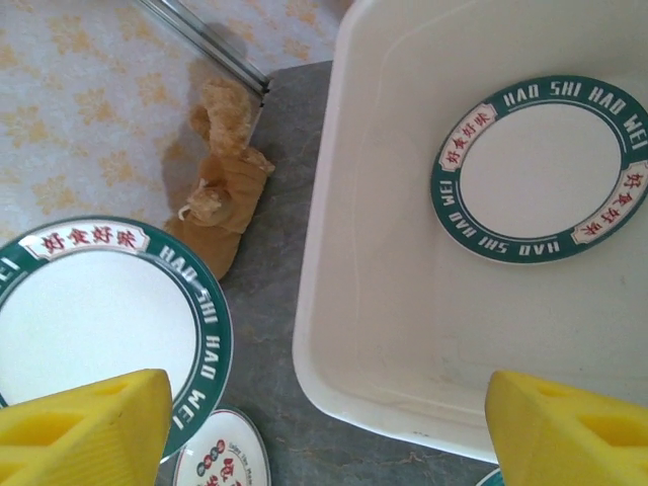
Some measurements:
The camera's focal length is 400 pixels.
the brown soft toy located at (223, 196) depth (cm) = 52.8
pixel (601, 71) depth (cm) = 32.7
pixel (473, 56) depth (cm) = 34.2
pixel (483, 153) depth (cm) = 38.3
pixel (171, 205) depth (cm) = 69.3
